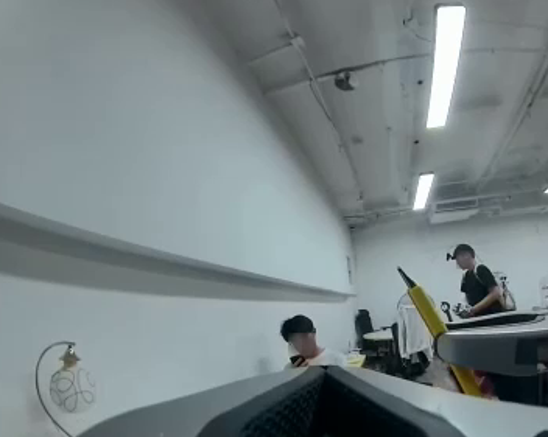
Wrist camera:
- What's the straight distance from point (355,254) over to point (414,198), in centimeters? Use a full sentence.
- The vector from point (355,254) to point (414,198) has a length of 201 centimeters.
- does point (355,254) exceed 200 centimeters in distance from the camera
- Yes
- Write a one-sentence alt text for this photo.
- A tilted, low view of a white-walled workspace with bright ceiling lights, where one person sits near the wall and another stands at the right wearing dark clothes.
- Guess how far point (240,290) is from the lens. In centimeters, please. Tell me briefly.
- Judging by eye, point (240,290) is 149 centimeters from the camera.
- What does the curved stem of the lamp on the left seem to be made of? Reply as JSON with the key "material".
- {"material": "metal"}
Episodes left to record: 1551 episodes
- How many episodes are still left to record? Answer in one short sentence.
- There are 1551 episodes left to record.
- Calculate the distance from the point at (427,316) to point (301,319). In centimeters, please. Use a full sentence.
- Going straight from the point at (427,316) to point (301,319) covers 140 centimeters.
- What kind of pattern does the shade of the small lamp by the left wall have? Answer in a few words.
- Loopy, curling lines
